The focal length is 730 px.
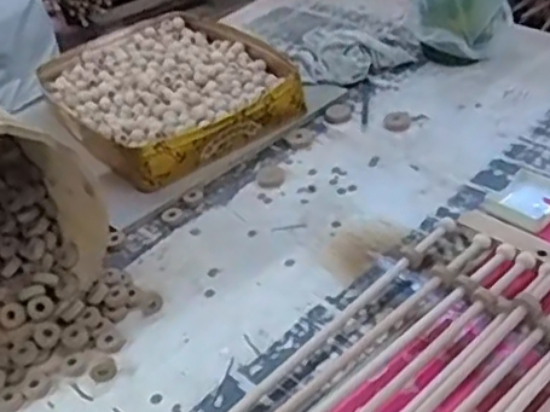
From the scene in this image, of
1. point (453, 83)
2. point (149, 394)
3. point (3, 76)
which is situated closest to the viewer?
point (149, 394)

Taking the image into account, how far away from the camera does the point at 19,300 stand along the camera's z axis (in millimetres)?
753

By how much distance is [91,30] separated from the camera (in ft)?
8.765

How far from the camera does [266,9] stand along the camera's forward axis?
1.328m

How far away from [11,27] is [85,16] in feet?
1.108

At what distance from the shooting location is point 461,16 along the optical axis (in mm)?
1016

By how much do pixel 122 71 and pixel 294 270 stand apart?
482mm

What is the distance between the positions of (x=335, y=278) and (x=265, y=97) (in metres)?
0.289

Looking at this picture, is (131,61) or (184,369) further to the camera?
(131,61)

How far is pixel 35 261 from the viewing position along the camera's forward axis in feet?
2.601

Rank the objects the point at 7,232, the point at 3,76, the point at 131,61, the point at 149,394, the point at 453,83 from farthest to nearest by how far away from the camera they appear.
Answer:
the point at 3,76, the point at 131,61, the point at 453,83, the point at 7,232, the point at 149,394

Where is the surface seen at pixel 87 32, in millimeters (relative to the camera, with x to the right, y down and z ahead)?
(-659, -613, 2651)

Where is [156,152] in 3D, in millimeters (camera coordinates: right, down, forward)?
(-141, -63, 888)

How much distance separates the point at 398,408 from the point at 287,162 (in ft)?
1.325

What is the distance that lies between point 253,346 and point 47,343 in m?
0.204

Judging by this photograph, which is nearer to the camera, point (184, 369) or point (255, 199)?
point (184, 369)

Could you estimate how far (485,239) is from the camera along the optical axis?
739mm

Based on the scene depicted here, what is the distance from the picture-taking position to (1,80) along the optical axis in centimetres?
235.7

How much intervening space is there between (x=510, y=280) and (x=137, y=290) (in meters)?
0.383

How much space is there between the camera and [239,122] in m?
0.927

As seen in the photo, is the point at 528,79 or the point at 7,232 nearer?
the point at 7,232

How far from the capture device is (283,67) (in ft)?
3.428

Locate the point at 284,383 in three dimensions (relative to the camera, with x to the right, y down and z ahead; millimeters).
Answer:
(9, 161, 660)
